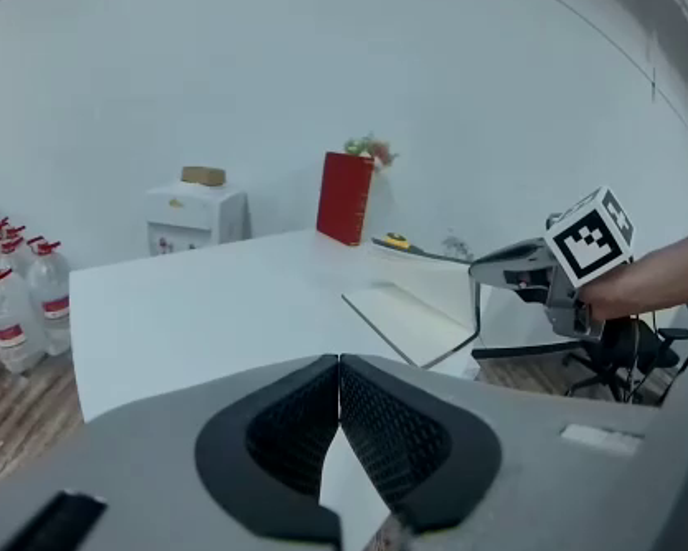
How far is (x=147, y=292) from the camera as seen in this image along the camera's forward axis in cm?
38.1

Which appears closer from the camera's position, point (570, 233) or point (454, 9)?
point (570, 233)

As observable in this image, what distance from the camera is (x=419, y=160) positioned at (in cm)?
95.8

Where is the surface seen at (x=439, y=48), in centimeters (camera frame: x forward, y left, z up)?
(73.7, -41.8, 93.2)

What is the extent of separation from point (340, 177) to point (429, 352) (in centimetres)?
56.2

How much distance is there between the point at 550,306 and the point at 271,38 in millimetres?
1191

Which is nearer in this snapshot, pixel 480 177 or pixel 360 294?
pixel 360 294

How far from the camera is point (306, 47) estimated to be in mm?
717

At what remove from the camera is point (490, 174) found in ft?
3.28

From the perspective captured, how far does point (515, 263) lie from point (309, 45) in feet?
3.46

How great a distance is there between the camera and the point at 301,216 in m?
1.04

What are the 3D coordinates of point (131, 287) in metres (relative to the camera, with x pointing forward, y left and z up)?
(0.377, 0.386, -0.039)

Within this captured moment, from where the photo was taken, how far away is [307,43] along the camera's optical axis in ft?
2.33

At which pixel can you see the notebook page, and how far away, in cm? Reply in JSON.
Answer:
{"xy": [409, 319], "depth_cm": 46.0}

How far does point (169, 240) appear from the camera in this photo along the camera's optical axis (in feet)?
2.45

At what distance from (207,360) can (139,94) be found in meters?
1.24

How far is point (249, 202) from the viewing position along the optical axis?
3.261 feet
